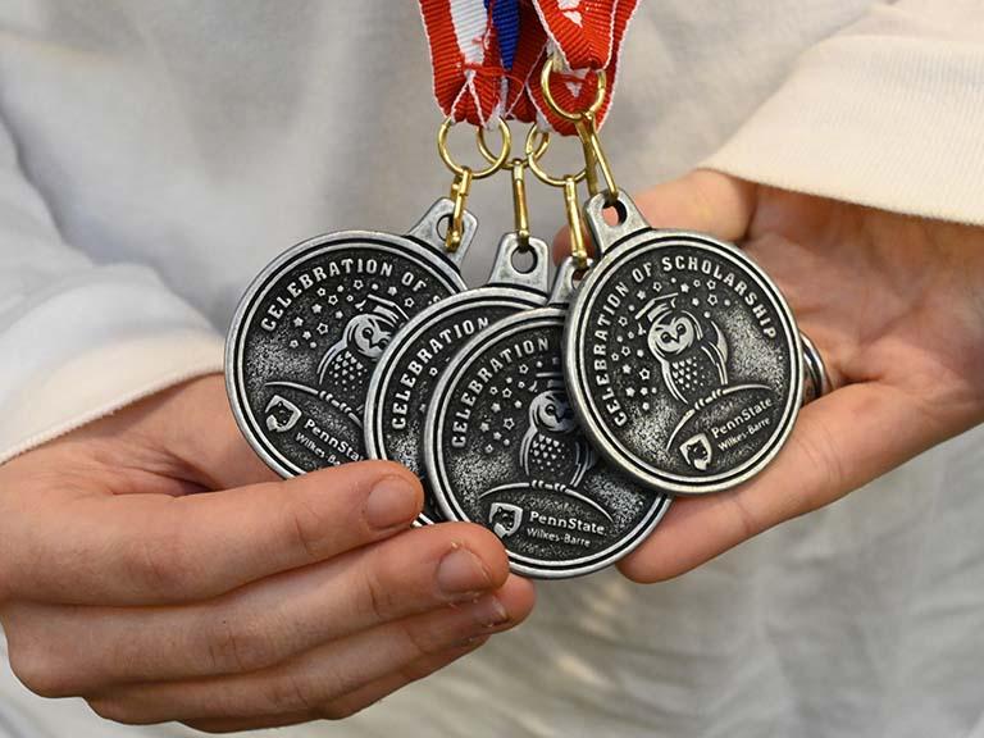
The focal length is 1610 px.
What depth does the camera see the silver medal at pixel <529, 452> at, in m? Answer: Maybe 0.346 m.
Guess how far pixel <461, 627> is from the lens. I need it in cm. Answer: 32.4 cm, roughly.
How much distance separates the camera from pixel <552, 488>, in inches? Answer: Its depth is about 13.7 in.
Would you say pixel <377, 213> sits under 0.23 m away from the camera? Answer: No.
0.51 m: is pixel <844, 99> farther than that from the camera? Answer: No.
